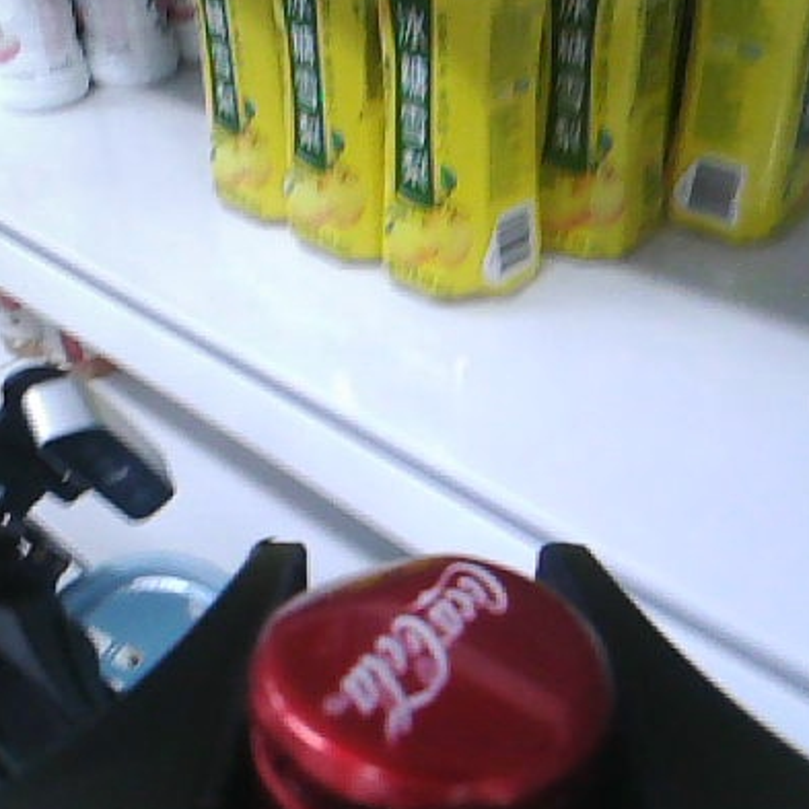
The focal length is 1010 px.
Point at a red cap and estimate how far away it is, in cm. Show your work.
Pixel: (431, 694)
Opposite edges: (252, 721), (608, 721)
Size in pixels = 608 - 252 = 356 px
True size ~ 2.7 cm
Depth = focal length * true size / size in pixels = 1010 * 2.7 / 356 = 7.7 cm
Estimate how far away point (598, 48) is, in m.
0.409
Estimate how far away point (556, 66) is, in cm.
41.7
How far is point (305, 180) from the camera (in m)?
0.463
